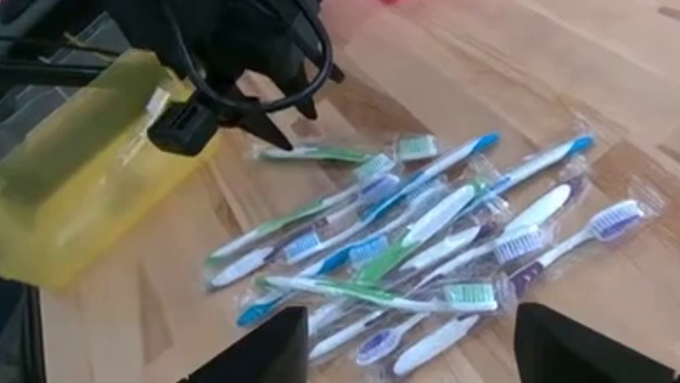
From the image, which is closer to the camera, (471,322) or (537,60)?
(471,322)

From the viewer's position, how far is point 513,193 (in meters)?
0.380

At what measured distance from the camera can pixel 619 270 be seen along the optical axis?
1.033ft

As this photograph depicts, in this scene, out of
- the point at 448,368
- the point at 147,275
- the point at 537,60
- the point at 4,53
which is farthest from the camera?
the point at 4,53

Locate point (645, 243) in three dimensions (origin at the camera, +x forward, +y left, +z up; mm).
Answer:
(316, -177, -30)

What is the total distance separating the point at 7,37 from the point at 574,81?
0.910 m

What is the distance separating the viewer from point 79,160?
683 mm

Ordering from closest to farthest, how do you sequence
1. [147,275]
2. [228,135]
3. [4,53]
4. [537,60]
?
[537,60]
[147,275]
[228,135]
[4,53]

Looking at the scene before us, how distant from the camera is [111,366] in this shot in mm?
477

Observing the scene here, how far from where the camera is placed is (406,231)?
0.393 m

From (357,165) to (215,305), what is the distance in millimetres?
162

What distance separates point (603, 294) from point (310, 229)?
0.737 feet

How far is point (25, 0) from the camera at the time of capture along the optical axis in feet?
3.243

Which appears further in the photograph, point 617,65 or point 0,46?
point 0,46

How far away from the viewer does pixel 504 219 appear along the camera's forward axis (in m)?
0.369

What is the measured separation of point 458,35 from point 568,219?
0.731ft

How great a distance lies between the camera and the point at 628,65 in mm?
395

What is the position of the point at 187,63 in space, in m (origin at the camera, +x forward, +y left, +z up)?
(0.353, 0.092, 0.077)

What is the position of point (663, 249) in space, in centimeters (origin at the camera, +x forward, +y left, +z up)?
(31.0, -18.4, -3.3)

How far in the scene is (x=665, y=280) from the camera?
29.9 cm

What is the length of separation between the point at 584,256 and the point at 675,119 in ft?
0.362

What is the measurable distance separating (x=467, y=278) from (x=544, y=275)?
0.153 ft

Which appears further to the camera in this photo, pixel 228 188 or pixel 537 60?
pixel 228 188
